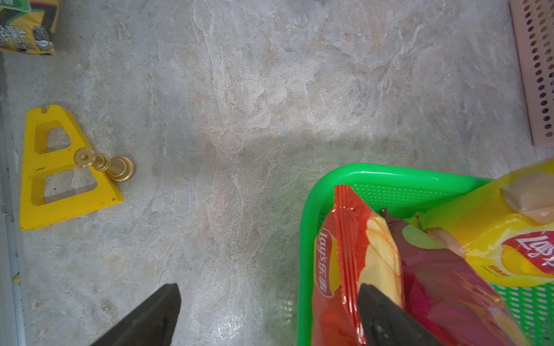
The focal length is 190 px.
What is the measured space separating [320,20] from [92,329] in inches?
20.14

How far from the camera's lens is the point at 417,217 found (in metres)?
0.28

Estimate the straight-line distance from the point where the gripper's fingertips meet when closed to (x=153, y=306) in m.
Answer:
0.05

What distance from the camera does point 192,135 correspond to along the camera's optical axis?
0.868ft

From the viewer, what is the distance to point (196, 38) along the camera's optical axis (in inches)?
11.02

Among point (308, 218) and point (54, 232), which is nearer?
point (308, 218)

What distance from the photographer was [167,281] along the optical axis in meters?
0.24

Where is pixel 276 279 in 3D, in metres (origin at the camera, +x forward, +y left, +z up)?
(0.264, -0.010, -0.126)

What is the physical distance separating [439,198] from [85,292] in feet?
1.44

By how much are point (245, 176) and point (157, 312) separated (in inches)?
8.02

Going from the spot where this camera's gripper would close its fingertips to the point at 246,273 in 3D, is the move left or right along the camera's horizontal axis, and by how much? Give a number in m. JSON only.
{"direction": "left", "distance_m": 0.031}

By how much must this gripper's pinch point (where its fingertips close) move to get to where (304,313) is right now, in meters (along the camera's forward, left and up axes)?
(0.072, -0.030, -0.057)

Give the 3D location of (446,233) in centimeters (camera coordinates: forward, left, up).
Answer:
(23.7, -21.8, -6.0)

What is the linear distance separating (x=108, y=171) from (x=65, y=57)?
0.16 meters

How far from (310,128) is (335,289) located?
228 mm

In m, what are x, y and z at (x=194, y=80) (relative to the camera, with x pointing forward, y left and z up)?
(0.273, 0.105, 0.133)

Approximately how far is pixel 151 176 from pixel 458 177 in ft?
1.21

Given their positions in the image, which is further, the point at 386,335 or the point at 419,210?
the point at 419,210

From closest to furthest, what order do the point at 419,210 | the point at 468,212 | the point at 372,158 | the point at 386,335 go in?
the point at 386,335 < the point at 468,212 < the point at 419,210 < the point at 372,158

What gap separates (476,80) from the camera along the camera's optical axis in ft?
1.24

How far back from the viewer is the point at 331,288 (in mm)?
121

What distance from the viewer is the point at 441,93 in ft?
1.17

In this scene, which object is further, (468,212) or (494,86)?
(494,86)

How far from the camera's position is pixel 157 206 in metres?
0.25

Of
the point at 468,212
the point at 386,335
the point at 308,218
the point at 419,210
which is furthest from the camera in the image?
the point at 419,210

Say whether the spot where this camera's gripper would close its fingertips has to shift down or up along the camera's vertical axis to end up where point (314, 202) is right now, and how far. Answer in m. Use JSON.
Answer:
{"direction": "up", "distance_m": 0.030}

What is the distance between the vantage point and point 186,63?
27.3 cm
